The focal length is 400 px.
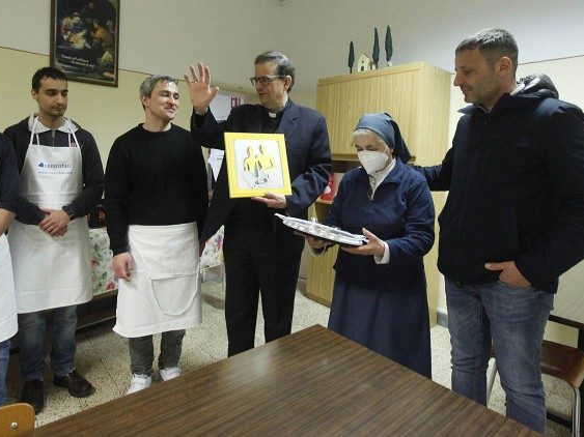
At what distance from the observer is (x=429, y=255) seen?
3102mm

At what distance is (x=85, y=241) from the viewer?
198 cm

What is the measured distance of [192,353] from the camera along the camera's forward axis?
2.58m

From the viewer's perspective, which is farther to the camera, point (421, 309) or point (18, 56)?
point (18, 56)

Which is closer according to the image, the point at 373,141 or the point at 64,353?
the point at 373,141

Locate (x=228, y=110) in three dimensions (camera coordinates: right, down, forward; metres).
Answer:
(-0.69, -1.17, 4.28)

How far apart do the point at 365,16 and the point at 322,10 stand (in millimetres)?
582

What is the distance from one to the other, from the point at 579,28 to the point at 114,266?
3.08m

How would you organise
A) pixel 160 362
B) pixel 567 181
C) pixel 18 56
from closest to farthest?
pixel 567 181 < pixel 160 362 < pixel 18 56

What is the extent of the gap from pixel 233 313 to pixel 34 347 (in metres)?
1.05

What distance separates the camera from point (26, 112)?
2.75 m

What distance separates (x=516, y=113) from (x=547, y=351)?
3.65 ft

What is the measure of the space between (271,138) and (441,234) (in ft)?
2.45

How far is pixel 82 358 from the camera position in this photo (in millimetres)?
2413

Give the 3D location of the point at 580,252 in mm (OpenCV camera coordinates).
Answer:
(802, 94, 1192)

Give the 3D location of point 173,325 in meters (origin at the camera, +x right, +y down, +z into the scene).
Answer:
(-0.59, 0.53, 1.94)

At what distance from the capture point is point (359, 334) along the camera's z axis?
163 centimetres

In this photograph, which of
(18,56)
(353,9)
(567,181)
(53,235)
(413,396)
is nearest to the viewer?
(413,396)

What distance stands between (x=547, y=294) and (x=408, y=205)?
52 cm

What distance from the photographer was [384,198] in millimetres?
1591

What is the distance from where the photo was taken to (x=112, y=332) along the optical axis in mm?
2806

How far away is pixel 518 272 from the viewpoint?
1254 mm

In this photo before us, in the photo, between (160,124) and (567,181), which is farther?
(160,124)
